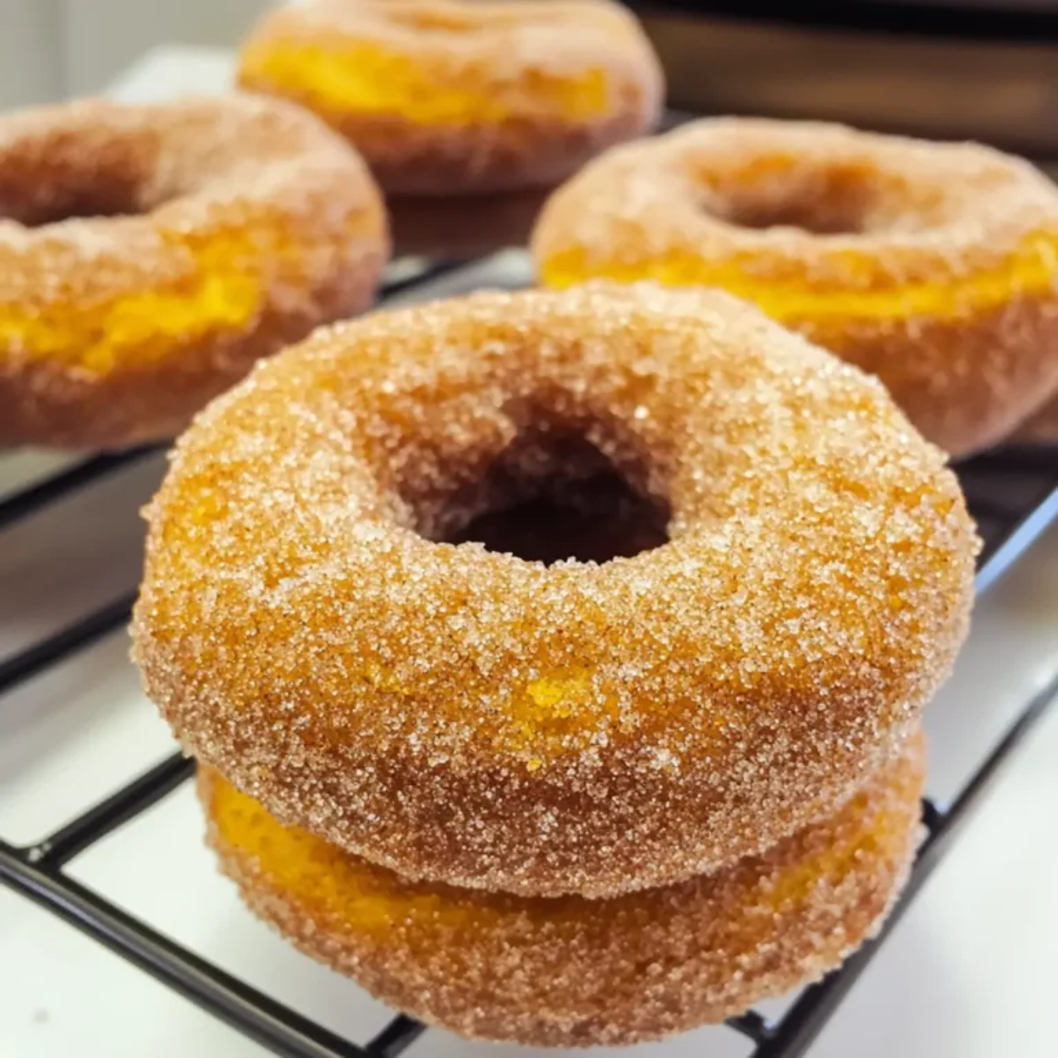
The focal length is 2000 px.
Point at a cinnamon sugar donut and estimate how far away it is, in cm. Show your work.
Position in the image: (561, 649)
Opposite edges: (141, 601), (967, 573)
Size in pixels = sqrt((967 - 141)**2 + (601 - 573)**2) = 826 px
Physical size ~ 7.9 cm
Depth = focal length * physical size / size in pixels = 2000 * 7.9 / 826 = 19.1 cm
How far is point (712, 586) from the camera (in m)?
0.189
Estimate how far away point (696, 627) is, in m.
0.186
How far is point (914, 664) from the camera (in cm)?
19.2
